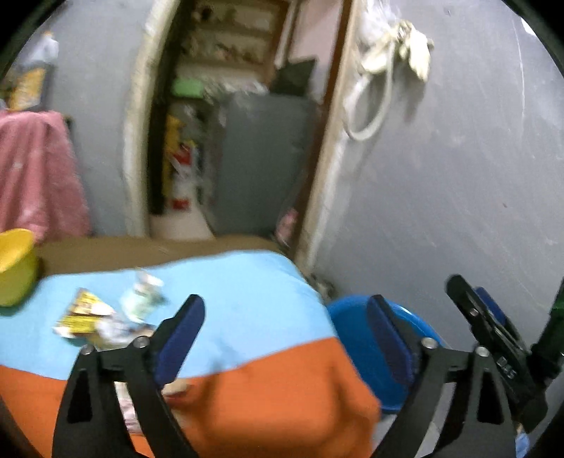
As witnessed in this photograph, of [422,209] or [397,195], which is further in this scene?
[397,195]

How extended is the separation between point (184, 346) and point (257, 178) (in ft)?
3.578

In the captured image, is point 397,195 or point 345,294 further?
point 345,294

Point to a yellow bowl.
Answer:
(15,267)

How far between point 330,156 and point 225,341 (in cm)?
77.8

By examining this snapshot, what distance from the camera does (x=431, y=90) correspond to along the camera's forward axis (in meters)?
0.457

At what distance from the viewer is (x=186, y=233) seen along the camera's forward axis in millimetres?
1268

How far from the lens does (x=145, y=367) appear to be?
53mm

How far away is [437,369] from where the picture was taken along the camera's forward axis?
49 mm

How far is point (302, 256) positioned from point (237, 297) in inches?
32.01

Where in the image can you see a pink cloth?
(35, 169)

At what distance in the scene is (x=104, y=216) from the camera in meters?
0.525

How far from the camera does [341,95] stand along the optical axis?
2.212ft

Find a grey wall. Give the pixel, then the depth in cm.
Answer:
[458, 175], 45.1 cm

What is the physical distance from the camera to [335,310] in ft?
1.269

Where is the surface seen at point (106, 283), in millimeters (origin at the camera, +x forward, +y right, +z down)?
(199, -221, 58)

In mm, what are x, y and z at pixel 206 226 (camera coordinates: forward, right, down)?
(1379, -512, -74)

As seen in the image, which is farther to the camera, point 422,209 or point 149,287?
point 422,209

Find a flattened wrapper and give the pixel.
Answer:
(82, 315)

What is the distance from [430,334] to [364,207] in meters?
0.584

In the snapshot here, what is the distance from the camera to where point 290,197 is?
4.073 ft
